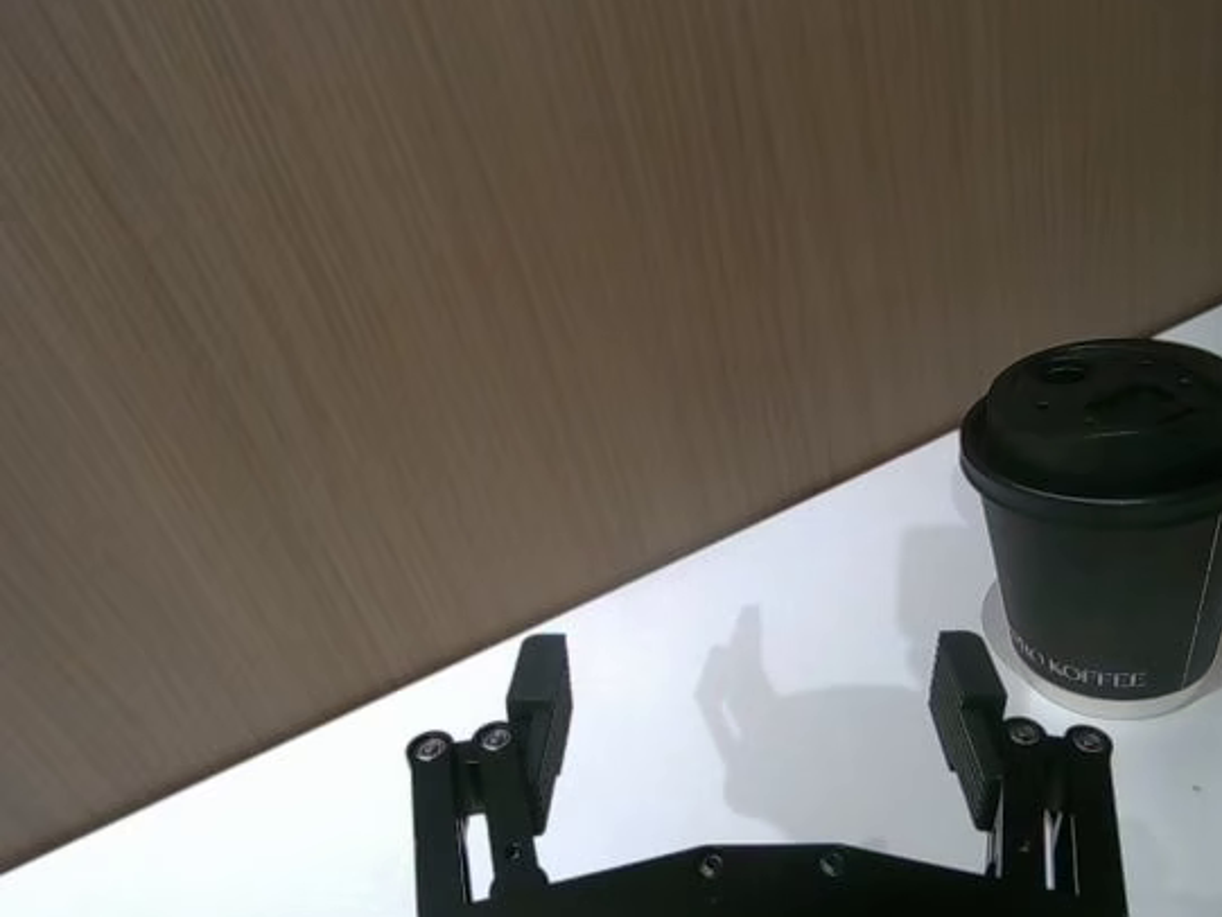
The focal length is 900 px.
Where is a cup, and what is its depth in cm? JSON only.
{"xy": [1119, 525], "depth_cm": 22.2}
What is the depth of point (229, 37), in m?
0.274
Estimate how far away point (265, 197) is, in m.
0.295
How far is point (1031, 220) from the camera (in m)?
0.457
